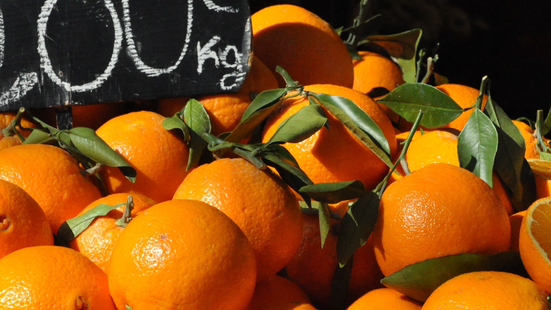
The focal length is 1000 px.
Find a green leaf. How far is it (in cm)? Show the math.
Pixel: (446, 271)
Opposite edges: (383, 284), (517, 258)
Apparent size = sqrt((517 - 383)^2 + (284 - 258)^2) = 136 px
Actual size: about 7.1 cm
Distance from the camera = focal length * actual size / apparent size = 1000 * 7.1 / 136 = 52.2 cm
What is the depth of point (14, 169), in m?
0.559
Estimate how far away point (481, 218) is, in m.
0.520
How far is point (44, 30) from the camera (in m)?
0.654
